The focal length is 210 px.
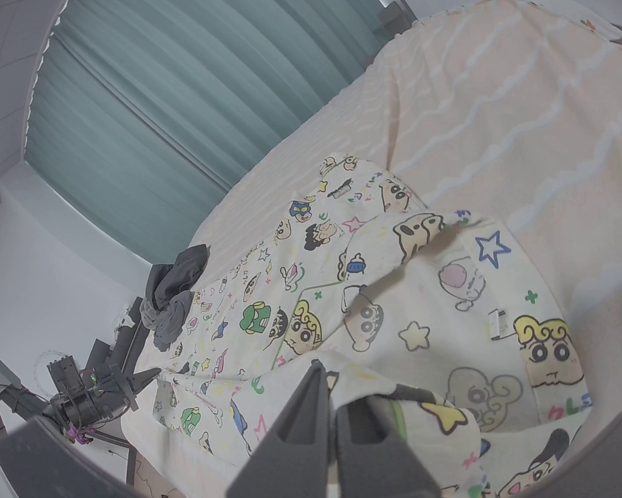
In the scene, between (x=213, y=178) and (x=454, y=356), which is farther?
(x=213, y=178)

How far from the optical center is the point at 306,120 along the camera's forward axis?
54.10 inches

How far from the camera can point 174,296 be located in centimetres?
62.7

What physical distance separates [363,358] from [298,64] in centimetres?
159.6

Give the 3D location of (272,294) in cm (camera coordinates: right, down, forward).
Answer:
(-5.2, 6.2, 28.7)

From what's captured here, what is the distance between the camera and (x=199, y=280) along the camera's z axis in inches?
25.46

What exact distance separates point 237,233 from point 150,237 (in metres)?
2.09

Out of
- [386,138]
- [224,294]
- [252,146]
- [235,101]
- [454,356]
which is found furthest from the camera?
[252,146]

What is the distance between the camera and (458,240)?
0.467 feet

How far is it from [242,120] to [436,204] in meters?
1.59

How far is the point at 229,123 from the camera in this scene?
1.37 m

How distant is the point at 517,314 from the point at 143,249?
2.90 m

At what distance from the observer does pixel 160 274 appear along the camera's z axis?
72.2 centimetres

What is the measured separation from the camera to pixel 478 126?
0.586ft

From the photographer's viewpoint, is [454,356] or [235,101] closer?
[454,356]

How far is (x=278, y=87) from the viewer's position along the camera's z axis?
1214 millimetres

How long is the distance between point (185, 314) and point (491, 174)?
2.254 feet

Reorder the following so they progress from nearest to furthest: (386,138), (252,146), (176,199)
(386,138)
(252,146)
(176,199)

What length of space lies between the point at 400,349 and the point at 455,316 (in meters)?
0.04

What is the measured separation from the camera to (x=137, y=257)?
2177 millimetres

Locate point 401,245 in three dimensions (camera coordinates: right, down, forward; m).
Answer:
(0.067, -0.002, 0.149)

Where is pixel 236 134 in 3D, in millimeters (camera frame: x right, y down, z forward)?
(-562, -843, 1431)

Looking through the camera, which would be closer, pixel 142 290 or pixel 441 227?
pixel 441 227
